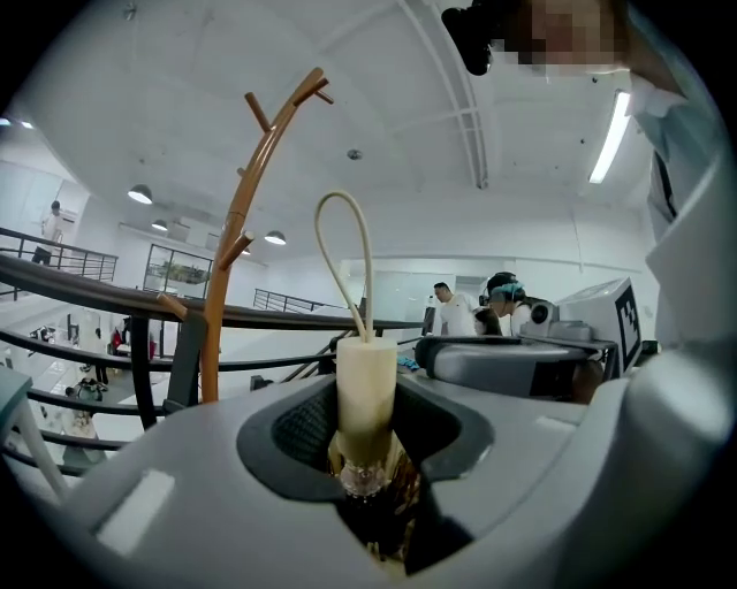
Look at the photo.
### Which is the more distant of the thin loop strap seen at x=343, y=246 and the spot at x=494, y=380? Answer in JSON.
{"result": "thin loop strap seen at x=343, y=246"}

### What's the range from the camera to the spot at x=297, y=146? In feet, please. Answer in JSON.
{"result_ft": 7.9}

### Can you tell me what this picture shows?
A fisheye view from a gripper holding a cream cylindrical object with a loop on top, in a bright white indoor space with railings, a brown branching stand and several people around.

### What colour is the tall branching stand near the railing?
Orange-brown

